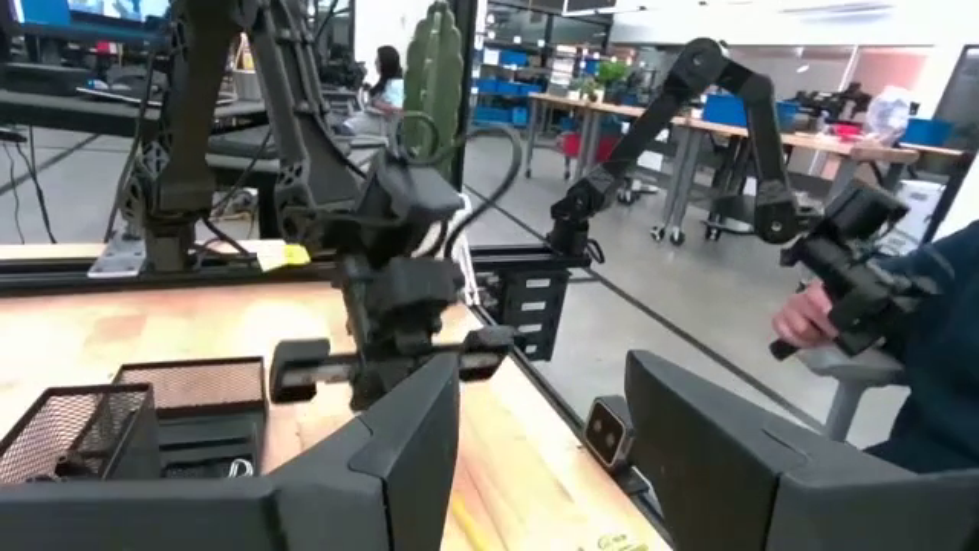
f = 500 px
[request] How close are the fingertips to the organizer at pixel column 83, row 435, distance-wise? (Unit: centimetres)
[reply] 30 centimeters.
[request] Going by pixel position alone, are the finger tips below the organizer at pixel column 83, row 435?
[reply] No.
